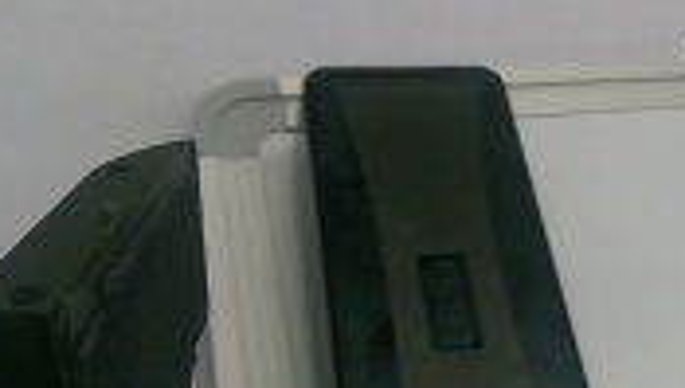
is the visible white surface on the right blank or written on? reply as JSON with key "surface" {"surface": "blank"}
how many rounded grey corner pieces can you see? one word One
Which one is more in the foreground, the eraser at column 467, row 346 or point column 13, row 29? It's the eraser at column 467, row 346.
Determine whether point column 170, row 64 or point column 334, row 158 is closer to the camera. Point column 334, row 158 is closest.
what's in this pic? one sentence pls A black eraser-like block lies over the edge of a framed whiteboard, with a dark gripper finger at the left.
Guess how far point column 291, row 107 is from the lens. Close to 229 mm.
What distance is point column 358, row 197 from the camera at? I'd estimate 185 mm.
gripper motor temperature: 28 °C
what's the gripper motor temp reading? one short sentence The gripper motor is at 28 °C.
